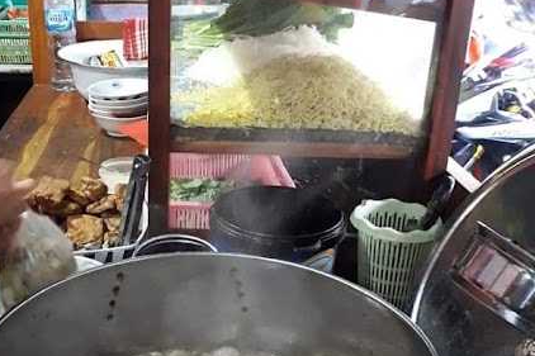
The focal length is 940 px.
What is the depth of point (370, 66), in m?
1.277
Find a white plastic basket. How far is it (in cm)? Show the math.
Location: (391, 248)
Endpoints: (387, 199), (397, 307)
Span in pixels = sqrt((397 - 387)^2 + (307 - 199)^2) = 108 px
Physical span: about 13.9 cm
Distance = focal length * physical span / span in pixels = 940 * 13.9 / 108 = 121.0 cm
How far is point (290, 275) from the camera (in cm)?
108.5
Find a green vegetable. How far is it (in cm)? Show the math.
Location: (264, 20)
Endpoints: (184, 28), (351, 13)
Span in pixels = sqrt((351 - 184)^2 + (28 - 13)^2) = 168 px
Physical span: about 22.8 cm
Distance = focal length * physical span / span in pixels = 940 * 22.8 / 168 = 127.6 cm
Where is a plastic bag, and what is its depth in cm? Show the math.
Location: (34, 259)
Endpoints: (5, 307), (56, 224)
Span in pixels = sqrt((56 - 5)^2 + (307 - 224)^2) = 97 px
Physical span: about 11.3 cm
Distance = focal length * physical span / span in pixels = 940 * 11.3 / 97 = 109.5 cm
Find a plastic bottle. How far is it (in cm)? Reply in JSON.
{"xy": [60, 29], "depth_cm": 212.0}
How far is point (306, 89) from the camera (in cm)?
126.6
